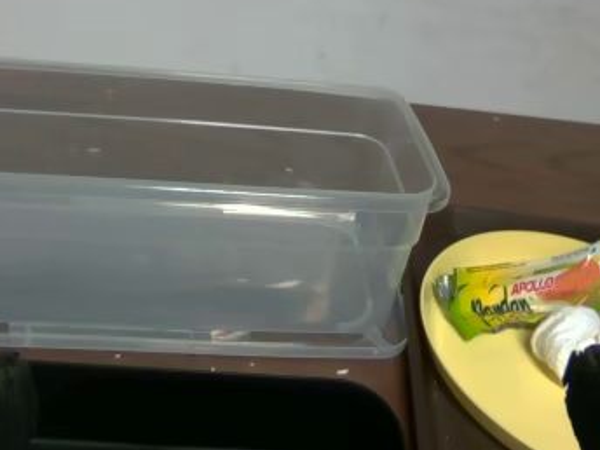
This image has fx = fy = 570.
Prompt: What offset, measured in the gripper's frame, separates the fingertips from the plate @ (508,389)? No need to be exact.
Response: 112 mm right / 159 mm down / 148 mm forward.

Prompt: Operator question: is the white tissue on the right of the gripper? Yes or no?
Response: Yes.

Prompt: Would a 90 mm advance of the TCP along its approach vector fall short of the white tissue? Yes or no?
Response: Yes.

